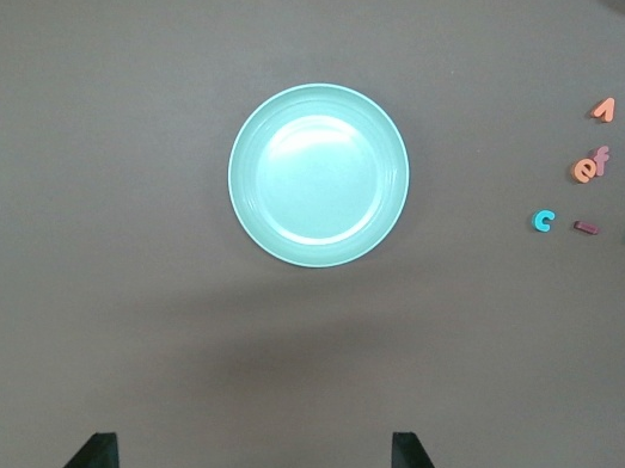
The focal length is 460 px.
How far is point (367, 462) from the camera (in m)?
0.59
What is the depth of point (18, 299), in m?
0.55
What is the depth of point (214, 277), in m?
0.55
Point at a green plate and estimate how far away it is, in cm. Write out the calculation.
Location: (318, 176)
Edge pixels: (318, 84), (318, 268)
Size in pixels = 268 − 84 = 184 px
True size ≈ 19.8 cm
Distance = focal length × true size / size in pixels = 460 × 19.8 / 184 = 49.5 cm
